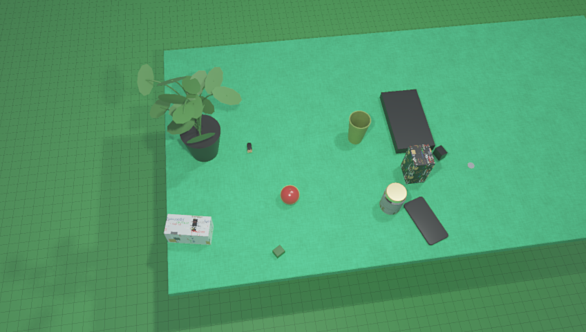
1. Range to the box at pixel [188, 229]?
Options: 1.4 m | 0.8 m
1.4 m
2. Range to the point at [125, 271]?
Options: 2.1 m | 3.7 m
2.1 m
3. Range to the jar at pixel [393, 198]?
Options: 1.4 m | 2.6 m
1.4 m
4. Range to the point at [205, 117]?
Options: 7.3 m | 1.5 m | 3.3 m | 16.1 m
1.5 m
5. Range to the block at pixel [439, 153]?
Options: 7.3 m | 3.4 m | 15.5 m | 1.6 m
1.6 m
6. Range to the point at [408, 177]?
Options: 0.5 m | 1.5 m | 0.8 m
1.5 m
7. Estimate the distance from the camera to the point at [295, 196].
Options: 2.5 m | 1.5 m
1.5 m
